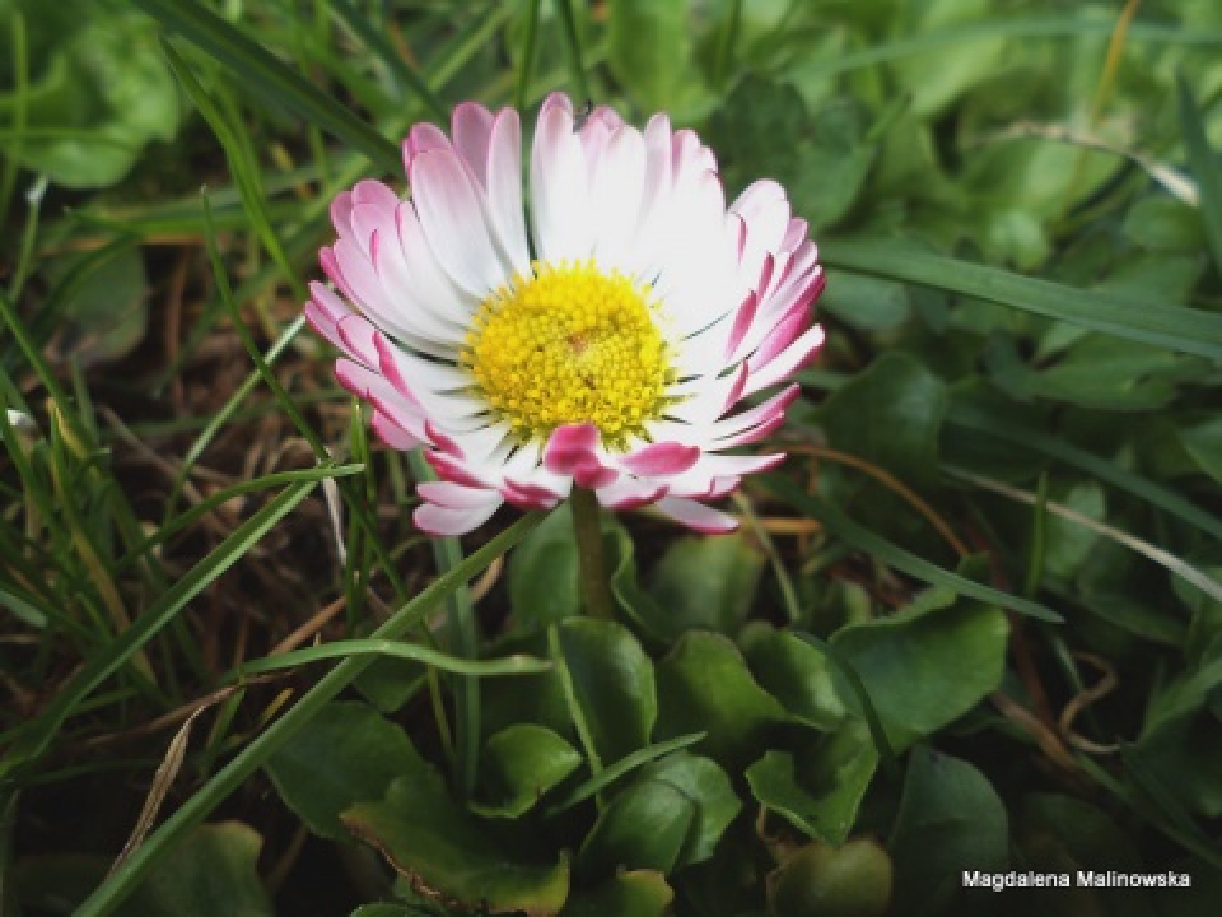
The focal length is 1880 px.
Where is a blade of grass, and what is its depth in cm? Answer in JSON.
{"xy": [459, 648], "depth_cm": 9.0}
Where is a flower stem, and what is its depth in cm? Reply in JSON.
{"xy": [591, 554], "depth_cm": 8.8}
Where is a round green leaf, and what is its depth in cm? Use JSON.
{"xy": [925, 663], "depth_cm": 9.0}
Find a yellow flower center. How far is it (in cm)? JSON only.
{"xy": [571, 352], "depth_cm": 8.8}
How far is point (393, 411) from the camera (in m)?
0.078
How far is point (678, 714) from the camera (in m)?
0.090
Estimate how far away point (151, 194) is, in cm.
11.5
